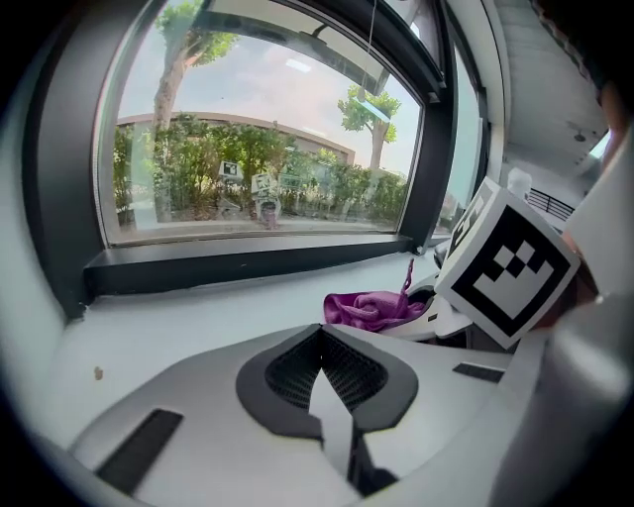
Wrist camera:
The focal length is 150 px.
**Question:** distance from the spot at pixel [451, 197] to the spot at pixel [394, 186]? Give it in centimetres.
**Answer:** 88.3 centimetres

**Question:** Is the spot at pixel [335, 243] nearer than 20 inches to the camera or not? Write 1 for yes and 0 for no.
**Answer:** 1

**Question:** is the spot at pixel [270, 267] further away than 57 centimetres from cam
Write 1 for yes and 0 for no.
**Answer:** 0

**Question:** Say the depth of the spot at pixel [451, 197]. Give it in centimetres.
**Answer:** 90.5 centimetres

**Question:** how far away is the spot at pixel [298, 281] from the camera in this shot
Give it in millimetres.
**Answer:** 264 millimetres

